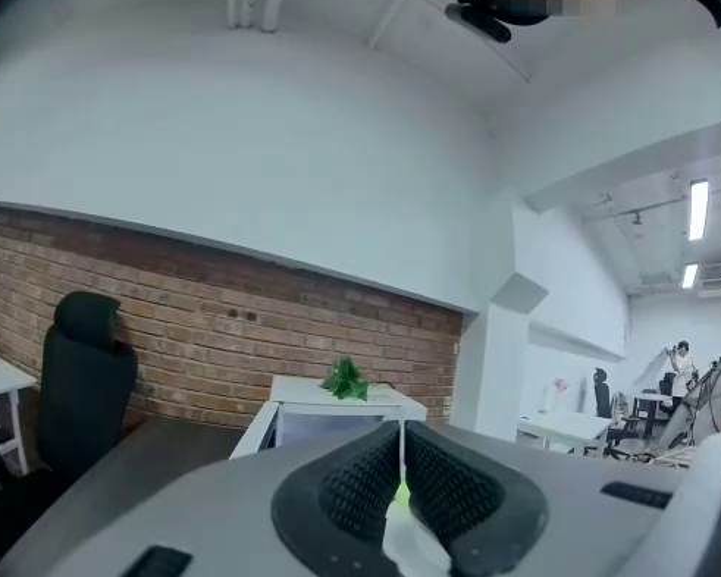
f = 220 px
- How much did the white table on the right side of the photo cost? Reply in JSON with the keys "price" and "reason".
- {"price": null, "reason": "The photo doesn't show what the table cost."}
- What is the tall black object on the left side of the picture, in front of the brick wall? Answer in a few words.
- An office chair with a headrest
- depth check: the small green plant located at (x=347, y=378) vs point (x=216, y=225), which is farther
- It would be point (x=216, y=225).
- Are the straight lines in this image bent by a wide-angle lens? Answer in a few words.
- Yes, there is visible wide-angle distortion
